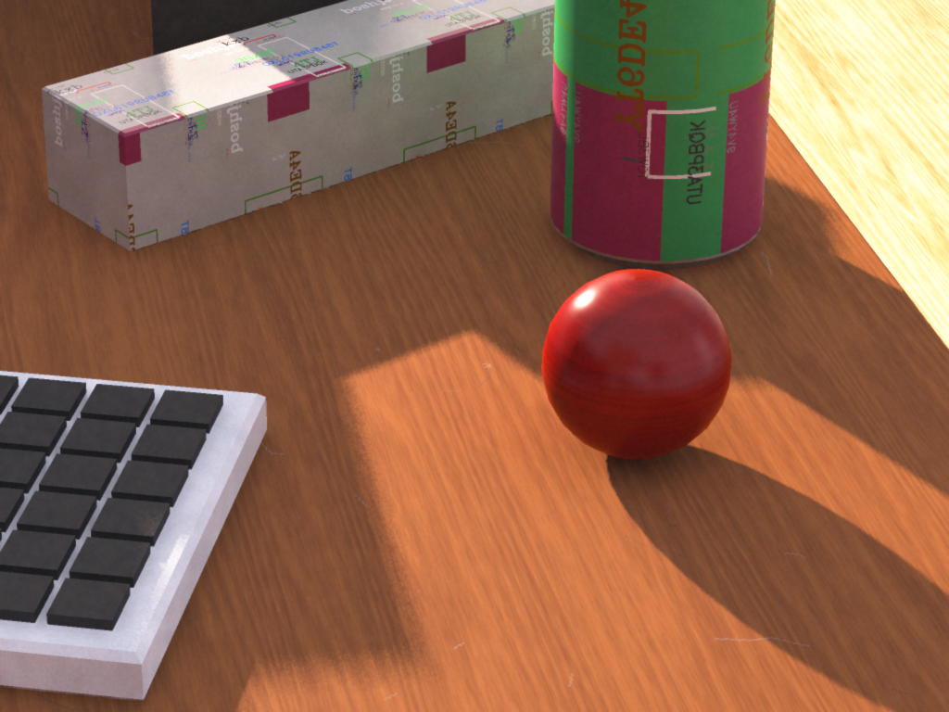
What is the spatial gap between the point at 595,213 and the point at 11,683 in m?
0.27

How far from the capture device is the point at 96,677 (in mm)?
696

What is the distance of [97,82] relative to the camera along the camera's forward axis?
36.38 inches

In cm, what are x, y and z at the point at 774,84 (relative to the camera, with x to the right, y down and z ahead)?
(31.0, -28.1, 306.9)

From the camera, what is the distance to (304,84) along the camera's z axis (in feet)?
3.04

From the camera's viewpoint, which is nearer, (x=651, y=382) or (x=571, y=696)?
(x=571, y=696)

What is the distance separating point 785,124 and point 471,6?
2.03 metres

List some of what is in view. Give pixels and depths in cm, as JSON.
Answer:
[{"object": "ball", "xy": [637, 363], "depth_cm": 77.0}]

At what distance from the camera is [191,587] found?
0.74 m

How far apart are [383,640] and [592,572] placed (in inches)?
2.40

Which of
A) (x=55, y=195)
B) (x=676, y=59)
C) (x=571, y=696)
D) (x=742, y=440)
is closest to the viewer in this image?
(x=571, y=696)

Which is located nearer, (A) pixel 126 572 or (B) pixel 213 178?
(A) pixel 126 572

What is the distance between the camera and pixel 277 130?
927 mm

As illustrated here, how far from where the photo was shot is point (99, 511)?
748mm

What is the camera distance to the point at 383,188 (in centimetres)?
95.1

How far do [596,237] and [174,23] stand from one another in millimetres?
192

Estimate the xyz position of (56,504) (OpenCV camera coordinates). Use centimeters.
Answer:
(-10.5, 3.7, 74.5)

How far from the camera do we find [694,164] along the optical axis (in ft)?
2.89
